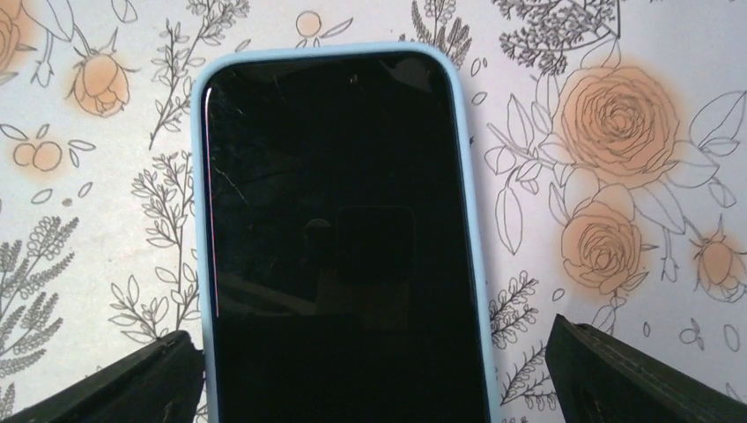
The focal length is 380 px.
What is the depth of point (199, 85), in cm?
10.8
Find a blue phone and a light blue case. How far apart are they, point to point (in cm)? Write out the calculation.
Blue phone: at (343, 297), depth: about 10.7 cm
Light blue case: at (374, 48), depth: about 11.0 cm
Offset across the image: about 7.2 cm
Depth offset = 11.0 - 10.7 = 0.3 cm
Straight-line distance = sqrt(offset across the image^2 + depth offset^2) = sqrt(7.2^2 + 0.3^2) = 7.2 cm
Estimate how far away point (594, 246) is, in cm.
11.8
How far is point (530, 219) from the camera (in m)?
0.12
